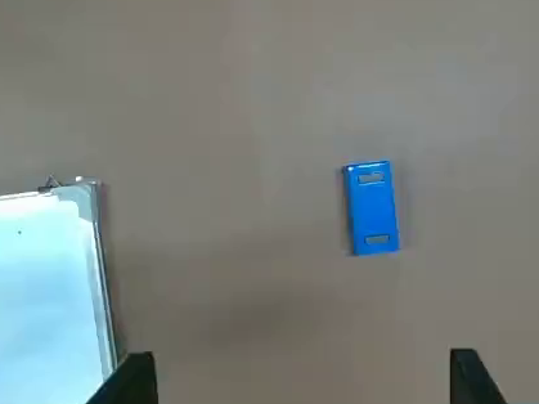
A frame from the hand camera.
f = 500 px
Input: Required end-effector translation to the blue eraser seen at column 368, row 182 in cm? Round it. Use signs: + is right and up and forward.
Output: [5, 0, 43]
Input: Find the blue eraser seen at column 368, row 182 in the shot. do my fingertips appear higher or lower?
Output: lower
